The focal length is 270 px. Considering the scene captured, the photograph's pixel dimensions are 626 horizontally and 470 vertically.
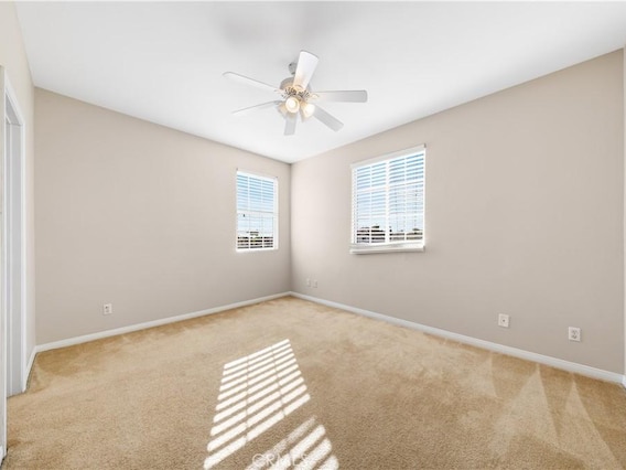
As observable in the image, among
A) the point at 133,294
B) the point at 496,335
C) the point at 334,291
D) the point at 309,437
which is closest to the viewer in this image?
the point at 309,437

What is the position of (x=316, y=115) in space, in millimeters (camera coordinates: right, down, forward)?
(46, -1106, 2476)

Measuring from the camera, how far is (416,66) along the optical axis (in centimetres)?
229

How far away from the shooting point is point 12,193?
2.17 metres

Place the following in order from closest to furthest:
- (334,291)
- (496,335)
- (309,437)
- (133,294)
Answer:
(309,437), (496,335), (133,294), (334,291)

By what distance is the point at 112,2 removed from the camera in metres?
1.79

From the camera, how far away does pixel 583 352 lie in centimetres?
214

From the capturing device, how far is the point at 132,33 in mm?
2047

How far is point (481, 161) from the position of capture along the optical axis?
2.75m

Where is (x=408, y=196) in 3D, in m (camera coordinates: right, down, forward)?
(1.27, -0.50, 3.45)

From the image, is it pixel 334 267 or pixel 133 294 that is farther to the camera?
pixel 334 267

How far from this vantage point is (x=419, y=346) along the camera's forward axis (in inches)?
109

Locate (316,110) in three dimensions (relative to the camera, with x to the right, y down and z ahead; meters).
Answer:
(0.05, -1.12, 2.41)

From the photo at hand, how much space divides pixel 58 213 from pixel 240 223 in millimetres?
2170

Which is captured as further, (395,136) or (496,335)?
(395,136)

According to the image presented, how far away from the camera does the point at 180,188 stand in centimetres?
382

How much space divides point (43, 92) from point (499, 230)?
15.8 ft

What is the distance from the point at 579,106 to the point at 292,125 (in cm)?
250

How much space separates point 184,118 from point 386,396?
3.70 metres

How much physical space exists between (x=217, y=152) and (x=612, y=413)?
4.91 m

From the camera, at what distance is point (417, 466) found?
4.35ft

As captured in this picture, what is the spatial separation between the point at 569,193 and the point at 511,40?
135 cm

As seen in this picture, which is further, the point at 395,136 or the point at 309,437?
the point at 395,136
